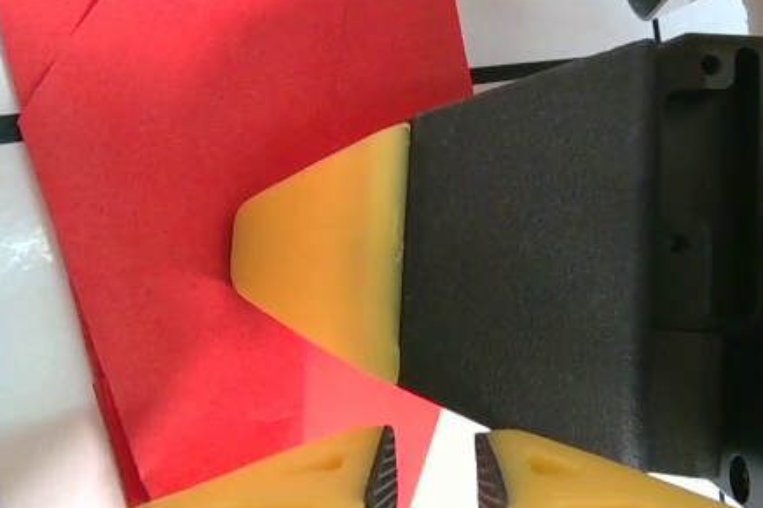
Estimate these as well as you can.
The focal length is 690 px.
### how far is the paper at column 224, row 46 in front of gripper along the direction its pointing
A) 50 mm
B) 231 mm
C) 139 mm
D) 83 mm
A)

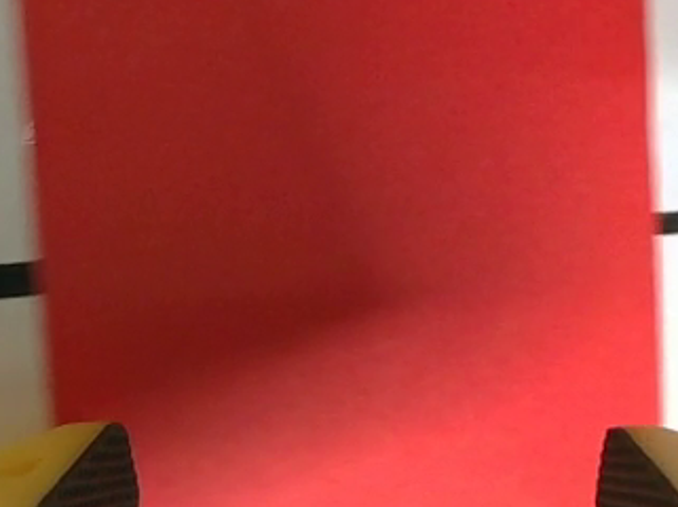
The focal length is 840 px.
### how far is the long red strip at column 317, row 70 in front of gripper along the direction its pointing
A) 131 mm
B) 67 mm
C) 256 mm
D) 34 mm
D)

